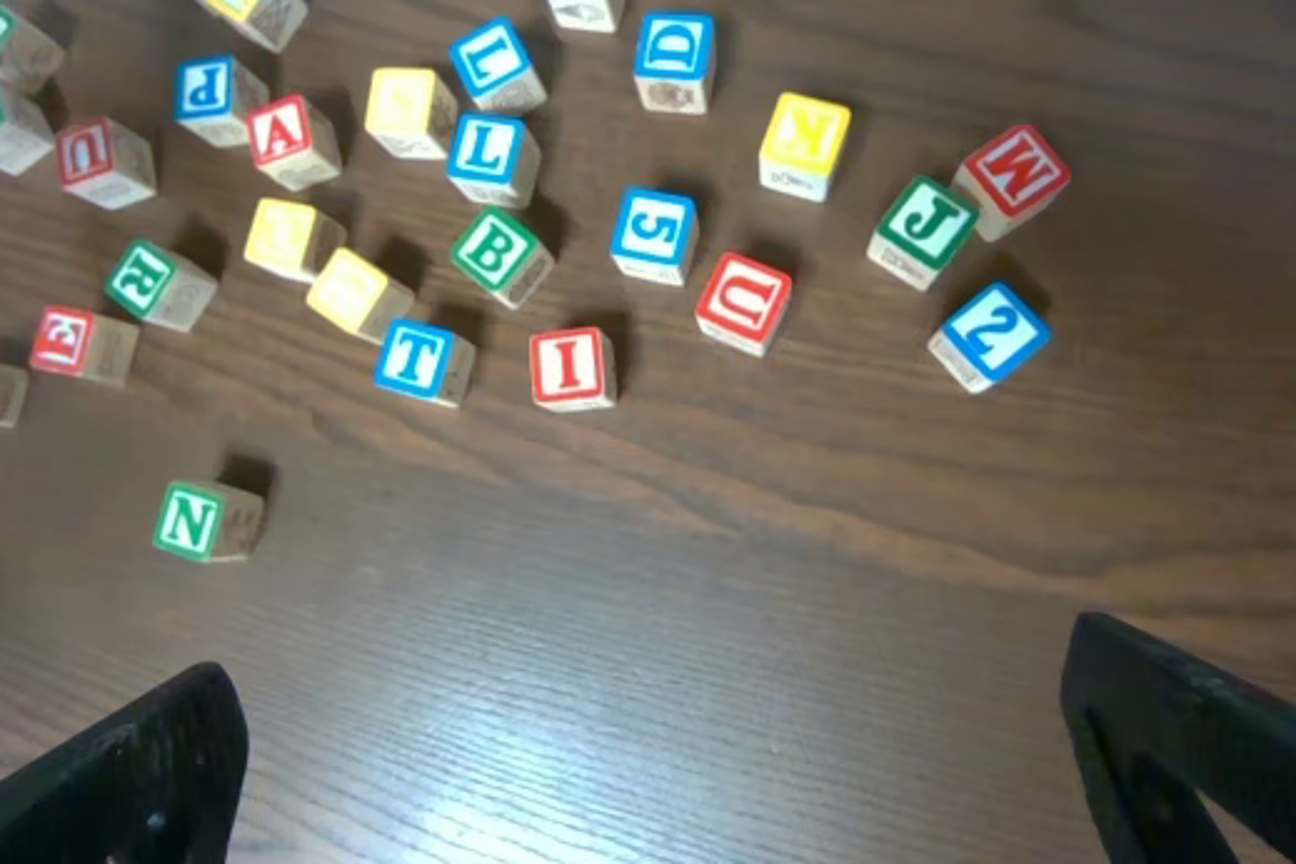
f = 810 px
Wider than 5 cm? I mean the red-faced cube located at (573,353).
No

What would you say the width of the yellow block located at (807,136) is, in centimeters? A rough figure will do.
3 cm

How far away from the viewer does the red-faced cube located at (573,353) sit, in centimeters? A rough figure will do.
33 cm

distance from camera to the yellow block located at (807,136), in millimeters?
328 mm

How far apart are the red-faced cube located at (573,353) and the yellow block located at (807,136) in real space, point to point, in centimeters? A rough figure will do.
13 cm

